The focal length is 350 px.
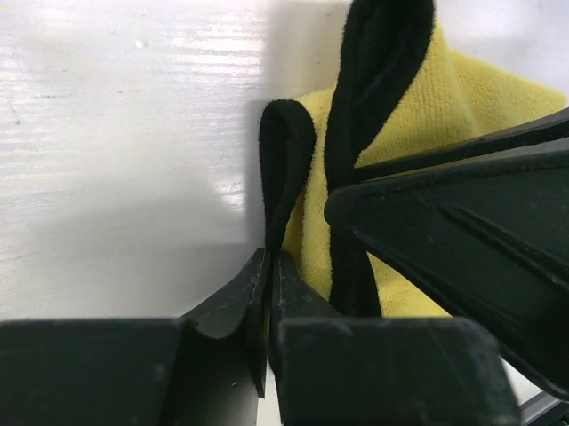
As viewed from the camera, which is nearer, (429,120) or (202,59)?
(202,59)

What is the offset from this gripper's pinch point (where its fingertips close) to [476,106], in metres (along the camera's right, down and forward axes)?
(0.088, -0.065, 0.001)

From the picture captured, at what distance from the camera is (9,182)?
101 millimetres

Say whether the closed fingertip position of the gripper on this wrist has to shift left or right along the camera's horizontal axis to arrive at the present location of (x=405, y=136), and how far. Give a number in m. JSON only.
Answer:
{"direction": "right", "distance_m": 0.054}

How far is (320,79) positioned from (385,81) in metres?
0.024

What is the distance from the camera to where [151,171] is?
0.117m

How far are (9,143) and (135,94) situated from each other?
3.7 centimetres

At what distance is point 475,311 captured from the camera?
91 mm

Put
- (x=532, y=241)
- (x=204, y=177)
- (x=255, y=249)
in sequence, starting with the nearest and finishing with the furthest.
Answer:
(x=532, y=241) < (x=204, y=177) < (x=255, y=249)

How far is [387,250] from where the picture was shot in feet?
0.329

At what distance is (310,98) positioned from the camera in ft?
0.424

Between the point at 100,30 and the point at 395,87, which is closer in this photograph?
the point at 100,30

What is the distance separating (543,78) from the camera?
0.191m

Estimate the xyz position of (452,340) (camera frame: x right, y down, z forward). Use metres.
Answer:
(0.016, 0.012, 0.033)

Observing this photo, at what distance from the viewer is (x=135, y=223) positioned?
12.1 cm

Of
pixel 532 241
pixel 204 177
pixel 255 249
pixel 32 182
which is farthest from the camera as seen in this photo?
pixel 255 249

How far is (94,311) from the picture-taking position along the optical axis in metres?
0.125

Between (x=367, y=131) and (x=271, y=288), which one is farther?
(x=367, y=131)

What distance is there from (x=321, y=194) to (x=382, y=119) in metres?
0.040

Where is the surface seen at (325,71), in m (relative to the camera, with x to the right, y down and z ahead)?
(0.015, -0.056, 0.132)

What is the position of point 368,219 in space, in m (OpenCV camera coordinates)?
(0.024, 0.000, 0.102)

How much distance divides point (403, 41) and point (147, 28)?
8.8 cm

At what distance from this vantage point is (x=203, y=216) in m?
0.131

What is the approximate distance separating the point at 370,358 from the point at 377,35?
125 millimetres

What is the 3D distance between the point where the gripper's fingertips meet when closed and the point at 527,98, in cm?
13.7

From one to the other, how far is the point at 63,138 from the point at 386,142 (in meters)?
0.114

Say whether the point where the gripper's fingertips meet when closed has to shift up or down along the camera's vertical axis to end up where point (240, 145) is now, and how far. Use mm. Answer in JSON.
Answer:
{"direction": "up", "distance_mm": 43}
